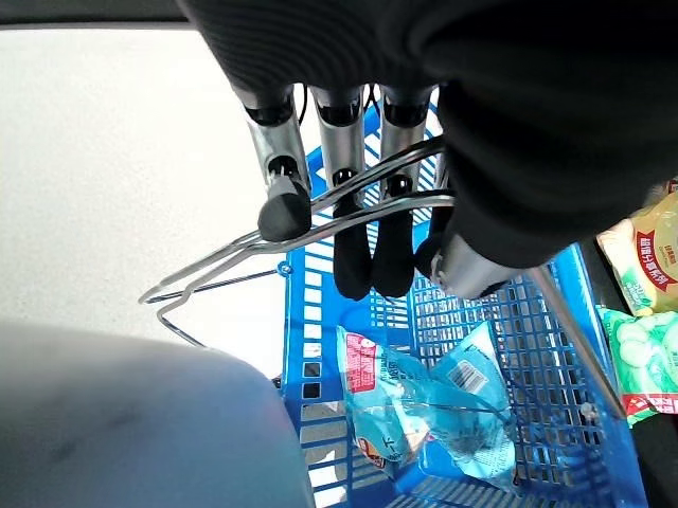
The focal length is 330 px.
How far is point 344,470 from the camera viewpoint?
0.336 m

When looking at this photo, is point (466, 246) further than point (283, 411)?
No

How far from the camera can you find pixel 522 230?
0.066 metres

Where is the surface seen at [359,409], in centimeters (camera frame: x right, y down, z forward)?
(1.4, 13.9, 33.8)

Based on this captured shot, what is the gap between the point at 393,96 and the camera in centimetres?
11.1

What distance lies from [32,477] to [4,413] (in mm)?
22

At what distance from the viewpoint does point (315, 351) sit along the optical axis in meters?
0.357

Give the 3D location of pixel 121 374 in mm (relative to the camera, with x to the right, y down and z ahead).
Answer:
(-90, 41, 133)

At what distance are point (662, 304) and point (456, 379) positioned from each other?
0.845ft

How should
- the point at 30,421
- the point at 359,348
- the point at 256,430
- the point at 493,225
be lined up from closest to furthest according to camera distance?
the point at 493,225 < the point at 30,421 < the point at 256,430 < the point at 359,348

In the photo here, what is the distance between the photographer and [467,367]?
1.140ft

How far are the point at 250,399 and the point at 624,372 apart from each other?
42.8cm

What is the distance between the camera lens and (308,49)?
0.066 metres

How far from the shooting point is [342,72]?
72 millimetres

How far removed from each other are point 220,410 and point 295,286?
0.201 m

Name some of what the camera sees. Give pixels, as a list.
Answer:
- clear blue-tinted snack packet (423, 406)

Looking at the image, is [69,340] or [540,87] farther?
[69,340]

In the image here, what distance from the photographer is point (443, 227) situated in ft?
0.414
